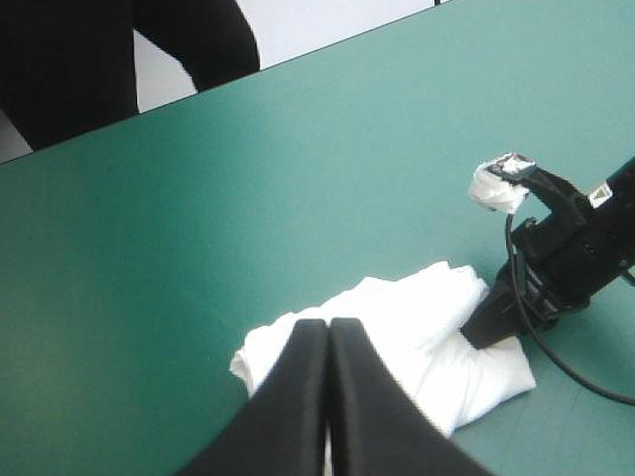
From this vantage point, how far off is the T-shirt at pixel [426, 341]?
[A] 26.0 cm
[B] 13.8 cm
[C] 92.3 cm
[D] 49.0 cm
D
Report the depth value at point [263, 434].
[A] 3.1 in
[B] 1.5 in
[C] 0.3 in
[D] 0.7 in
A
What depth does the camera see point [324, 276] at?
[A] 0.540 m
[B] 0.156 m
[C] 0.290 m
A
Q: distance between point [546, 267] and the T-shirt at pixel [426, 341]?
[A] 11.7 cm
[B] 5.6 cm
A
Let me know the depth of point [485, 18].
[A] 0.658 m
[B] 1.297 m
A
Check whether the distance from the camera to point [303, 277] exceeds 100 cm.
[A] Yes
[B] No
B
